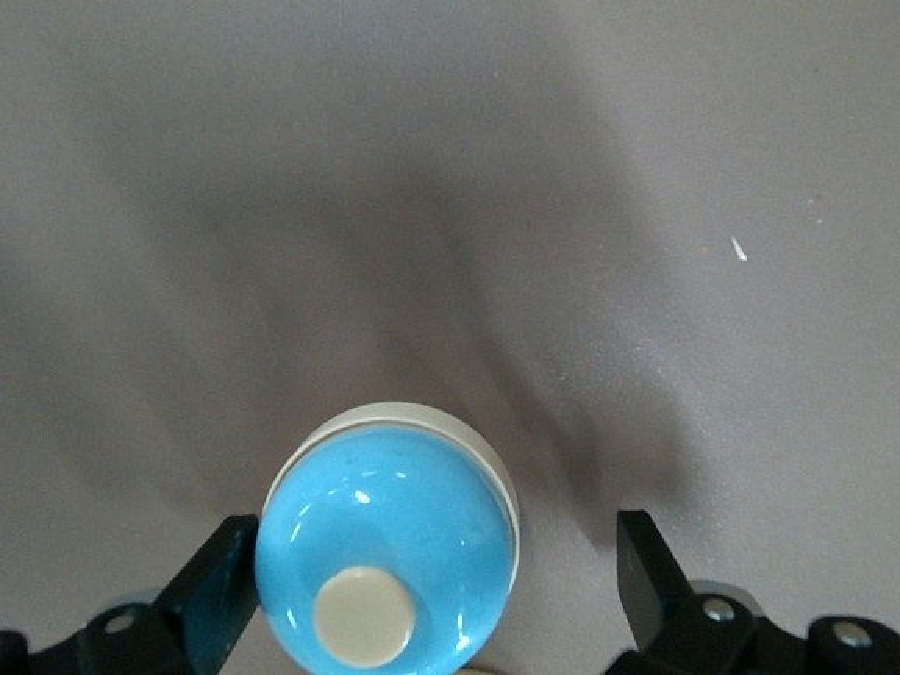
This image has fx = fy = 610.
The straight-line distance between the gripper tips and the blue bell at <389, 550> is 0.049 metres.
